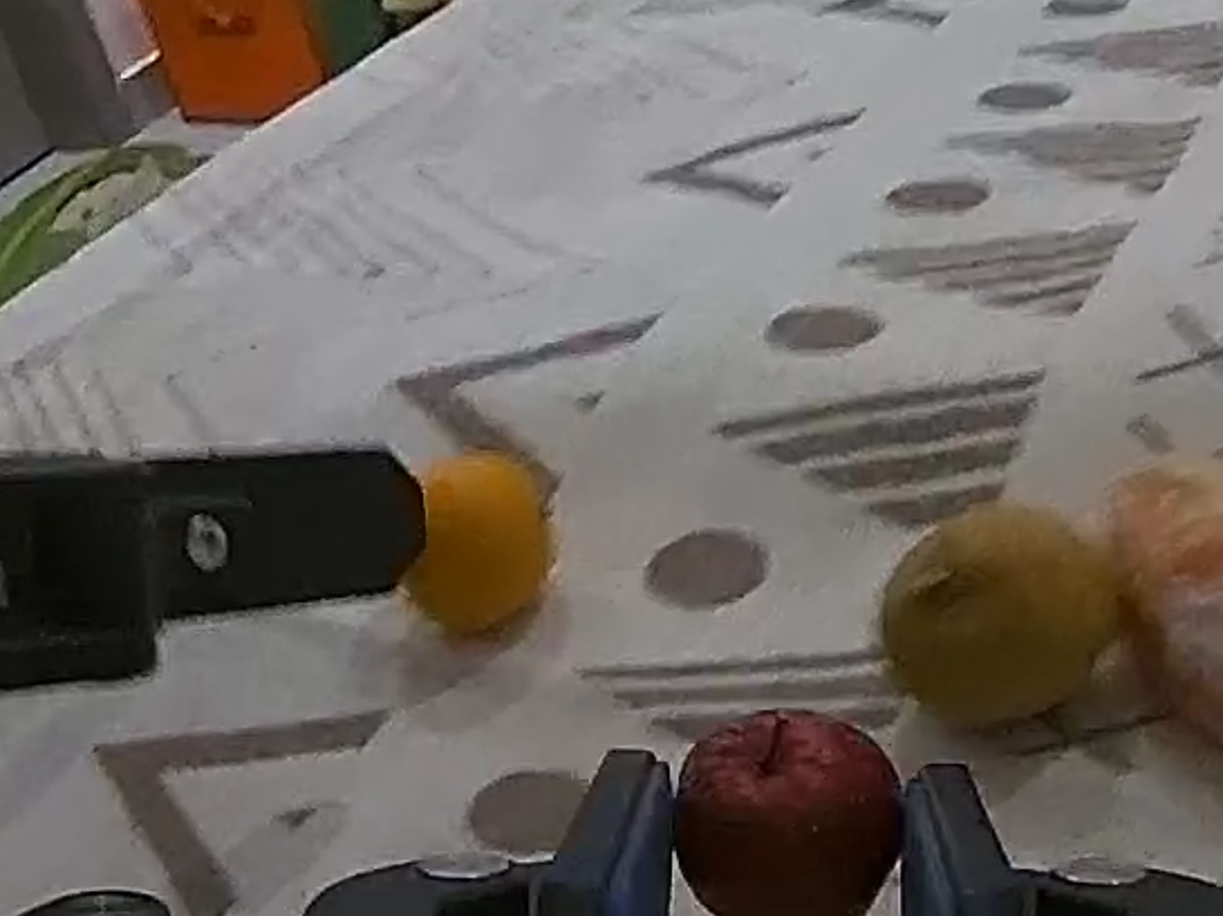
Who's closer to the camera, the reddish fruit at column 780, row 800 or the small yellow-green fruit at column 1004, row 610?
The reddish fruit.
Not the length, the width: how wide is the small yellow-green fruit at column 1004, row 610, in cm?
2.8 centimetres.
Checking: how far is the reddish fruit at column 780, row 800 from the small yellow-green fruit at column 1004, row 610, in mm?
70 millimetres.
